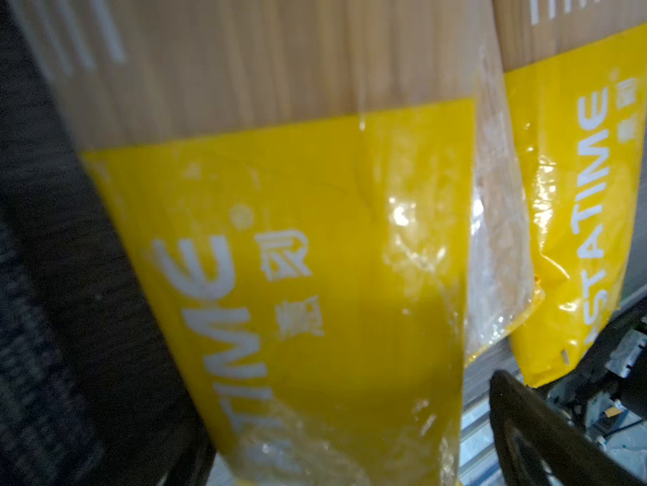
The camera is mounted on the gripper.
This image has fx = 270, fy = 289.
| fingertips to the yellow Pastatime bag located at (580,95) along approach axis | 40 mm. |
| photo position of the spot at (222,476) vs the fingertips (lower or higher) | Lower. |
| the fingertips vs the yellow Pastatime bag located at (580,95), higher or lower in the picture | Lower. |
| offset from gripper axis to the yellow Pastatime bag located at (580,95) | Right by 78 mm, then up by 86 mm. |
